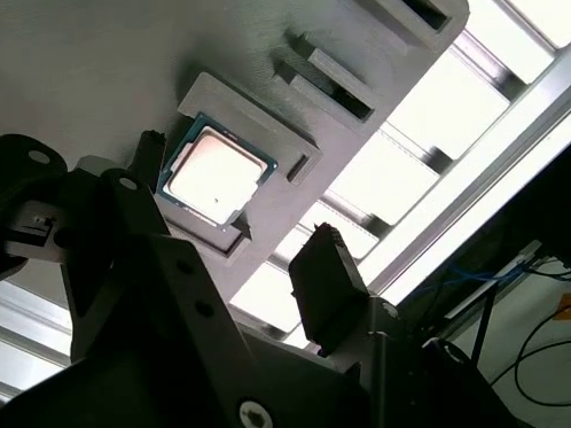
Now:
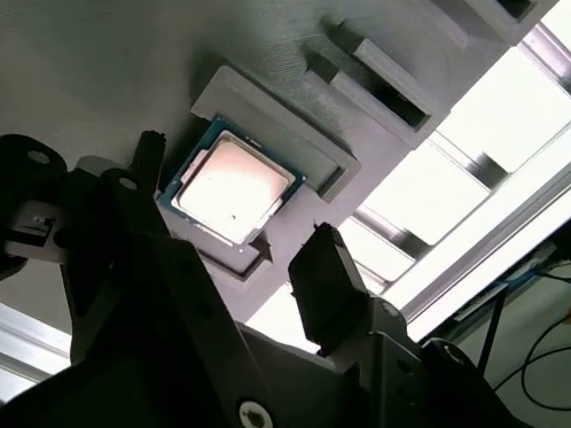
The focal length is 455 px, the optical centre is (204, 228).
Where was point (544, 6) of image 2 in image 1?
[458, 20]
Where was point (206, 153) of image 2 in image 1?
[191, 145]
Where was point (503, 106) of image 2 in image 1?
[444, 102]
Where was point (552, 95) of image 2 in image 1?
[486, 94]
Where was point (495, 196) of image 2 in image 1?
[444, 180]
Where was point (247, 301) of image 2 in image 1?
[231, 276]
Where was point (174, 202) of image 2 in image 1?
[166, 189]
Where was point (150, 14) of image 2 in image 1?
[142, 30]
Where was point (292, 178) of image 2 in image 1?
[265, 166]
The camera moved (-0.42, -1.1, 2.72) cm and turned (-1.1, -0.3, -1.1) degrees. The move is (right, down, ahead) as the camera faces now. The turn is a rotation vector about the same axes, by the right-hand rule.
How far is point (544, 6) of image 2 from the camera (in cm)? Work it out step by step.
Same point in image 1: (458, 20)
Lens distortion: small
With the camera's turn undone = (458, 20) rotated by (1.1, 0.3, 1.1) degrees = (468, 14)
Parallax in x = 468 - 544 = -76 px
Pixels from centre = 468 - 204 = 264 px
Depth = (focal length * move right - pixels from centre * move ahead) / parallax = (455 * (-0.42) - 264 * 2.72) / (-76) = (-191.1 - 718.08) / (-76) = -909.18 / (-76) = 12.0 cm
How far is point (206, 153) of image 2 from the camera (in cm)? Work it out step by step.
Same point in image 1: (191, 145)
Lens distortion: small
With the camera's turn undone = (191, 145) rotated by (1.1, 0.3, 1.1) degrees = (195, 136)
Parallax in y = 136 - 153 = -17 px
Pixels from centre = 136 - 228 = -92 px
Depth = (focal length * move down - pixels from centre * move ahead) / parallax = (455 * (-1.1) - (-92) * 2.72) / (-17) = (-500.5 - (-250.24)) / (-17) = -250.26 / (-17) = 14.7 cm
